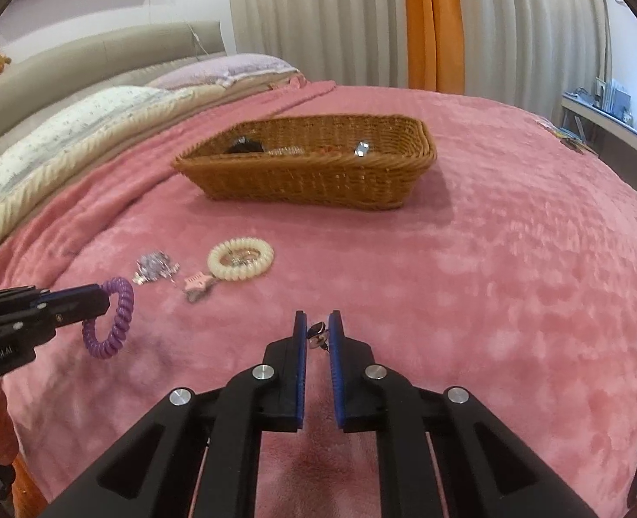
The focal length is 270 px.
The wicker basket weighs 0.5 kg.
Q1. Under 0.35 meters from the camera, the pink blanket near (514, 256)? Write 1 for yes and 0 for no.
A1. 1

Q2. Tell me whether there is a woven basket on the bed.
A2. Yes, a woven basket is sitting on the bed.

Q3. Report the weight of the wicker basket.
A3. 0.5 kg

Q4. Tell me how far into the scene the pink star charm near (197, 283) sits, measured from the camera. Answer in metres.
A4. 0.185

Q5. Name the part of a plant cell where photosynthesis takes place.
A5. Photosynthesis takes place in the chloroplasts.

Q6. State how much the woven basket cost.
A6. Can't tell from the photo.

Q7. Report the depth value at the surface at (243, 339). Answer in metres.
A7. 0.154

Q8. The surface at (437, 188) or the small silver pendant near (317, 334), which one's closer?
A8. small silver pendant near (317, 334)

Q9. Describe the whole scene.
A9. A bed covered with a plush pink blanket holds a brown wicker basket, spiral hair ties and some small trinkets. Black gripper jaws reach in from the bottom, and another gripper at the left holds a purple spiral hair tie. Pillows, a padded headboard and curtains are in the background.

